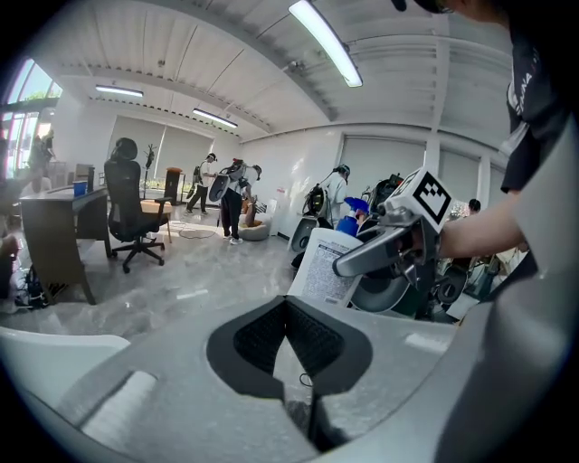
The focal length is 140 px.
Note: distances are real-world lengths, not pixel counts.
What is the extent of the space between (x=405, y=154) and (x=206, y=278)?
11.106ft

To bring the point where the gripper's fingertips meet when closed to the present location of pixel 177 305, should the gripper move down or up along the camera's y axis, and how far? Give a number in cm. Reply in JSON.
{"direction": "down", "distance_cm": 53.6}

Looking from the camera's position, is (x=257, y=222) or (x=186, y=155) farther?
(x=186, y=155)

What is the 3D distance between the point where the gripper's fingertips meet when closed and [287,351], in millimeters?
989

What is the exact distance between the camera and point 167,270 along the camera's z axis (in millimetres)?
1092

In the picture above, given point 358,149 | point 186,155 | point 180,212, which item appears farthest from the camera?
point 186,155

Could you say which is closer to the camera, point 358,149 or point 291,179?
point 358,149

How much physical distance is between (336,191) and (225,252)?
65.48 inches

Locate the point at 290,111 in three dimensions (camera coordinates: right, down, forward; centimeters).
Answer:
(8.1, -255.8, 243.6)

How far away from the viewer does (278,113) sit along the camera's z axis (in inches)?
102.13

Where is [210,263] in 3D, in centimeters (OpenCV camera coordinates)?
(-91.1, 41.4, 147.1)

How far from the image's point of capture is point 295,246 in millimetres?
1647

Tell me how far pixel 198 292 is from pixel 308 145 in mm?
3279

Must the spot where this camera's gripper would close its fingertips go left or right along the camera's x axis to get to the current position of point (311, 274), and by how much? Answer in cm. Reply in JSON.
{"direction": "right", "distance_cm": 2.7}

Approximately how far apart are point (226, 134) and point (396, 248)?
5518 millimetres

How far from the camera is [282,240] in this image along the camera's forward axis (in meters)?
3.068

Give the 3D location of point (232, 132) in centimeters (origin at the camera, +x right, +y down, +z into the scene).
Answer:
(-187.6, -334.8, 397.7)

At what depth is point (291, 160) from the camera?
121.39 inches

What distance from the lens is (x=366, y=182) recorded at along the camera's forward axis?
219.6 centimetres

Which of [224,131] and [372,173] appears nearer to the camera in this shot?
[372,173]

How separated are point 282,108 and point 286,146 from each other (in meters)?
0.950

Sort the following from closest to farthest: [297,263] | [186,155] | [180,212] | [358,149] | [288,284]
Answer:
[288,284] < [297,263] < [358,149] < [180,212] < [186,155]

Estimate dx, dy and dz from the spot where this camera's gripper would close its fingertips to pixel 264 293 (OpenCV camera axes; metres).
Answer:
(-0.231, 0.589, 1.158)

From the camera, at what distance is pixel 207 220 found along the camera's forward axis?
120.00 inches

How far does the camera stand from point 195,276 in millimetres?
1190

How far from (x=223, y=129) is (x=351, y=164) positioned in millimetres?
4281

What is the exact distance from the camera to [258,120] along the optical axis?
9.818ft
